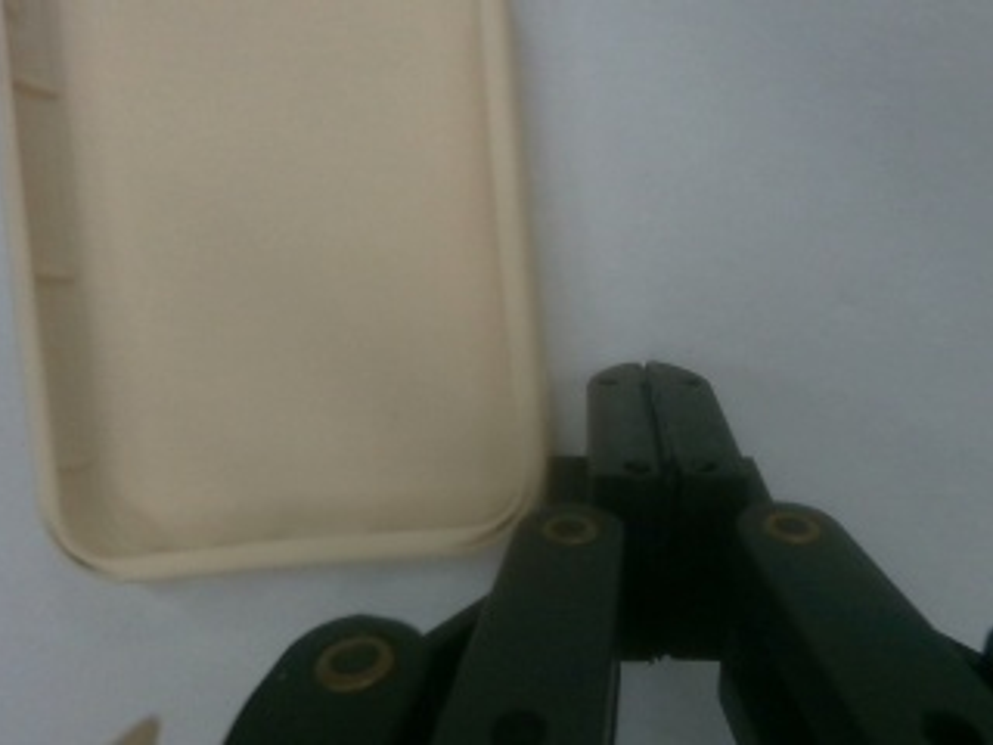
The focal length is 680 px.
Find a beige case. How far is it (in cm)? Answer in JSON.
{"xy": [271, 249], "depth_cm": 11.5}
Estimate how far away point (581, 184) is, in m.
0.11
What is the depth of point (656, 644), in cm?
7.6
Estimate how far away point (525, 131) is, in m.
0.11
